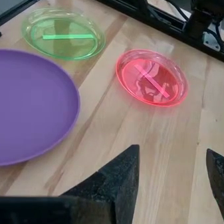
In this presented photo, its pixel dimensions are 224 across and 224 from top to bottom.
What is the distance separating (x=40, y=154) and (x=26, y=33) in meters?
0.268

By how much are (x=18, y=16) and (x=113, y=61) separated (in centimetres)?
20.8

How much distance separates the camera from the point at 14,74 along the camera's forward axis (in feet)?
1.207

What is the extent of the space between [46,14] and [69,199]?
1.709 ft

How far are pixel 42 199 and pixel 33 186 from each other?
268mm

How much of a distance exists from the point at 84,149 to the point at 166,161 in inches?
5.06

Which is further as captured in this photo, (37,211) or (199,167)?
(199,167)

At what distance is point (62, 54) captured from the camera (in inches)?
16.82

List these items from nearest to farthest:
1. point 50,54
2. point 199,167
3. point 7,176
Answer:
point 7,176 → point 199,167 → point 50,54

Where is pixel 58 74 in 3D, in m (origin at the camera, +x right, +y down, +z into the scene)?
(-0.084, -0.060, 0.368)

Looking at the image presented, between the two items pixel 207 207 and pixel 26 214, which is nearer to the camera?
pixel 26 214

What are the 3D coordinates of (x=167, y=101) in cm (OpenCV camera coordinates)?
(11.0, -2.0, 41.1)

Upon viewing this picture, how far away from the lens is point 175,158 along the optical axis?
34.2 centimetres

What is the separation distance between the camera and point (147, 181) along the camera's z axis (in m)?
0.310

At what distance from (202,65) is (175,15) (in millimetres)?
189

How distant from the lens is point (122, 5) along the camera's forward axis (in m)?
0.557

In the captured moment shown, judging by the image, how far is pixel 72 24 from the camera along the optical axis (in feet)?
1.603

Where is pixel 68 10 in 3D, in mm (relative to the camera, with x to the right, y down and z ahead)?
(-96, -233, 517)

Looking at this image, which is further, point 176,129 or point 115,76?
point 115,76

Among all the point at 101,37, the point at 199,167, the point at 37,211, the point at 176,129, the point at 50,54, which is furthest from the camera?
the point at 101,37

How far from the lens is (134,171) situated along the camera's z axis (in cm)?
8.6

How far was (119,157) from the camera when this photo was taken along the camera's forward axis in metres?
0.090

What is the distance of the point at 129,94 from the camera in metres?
0.404
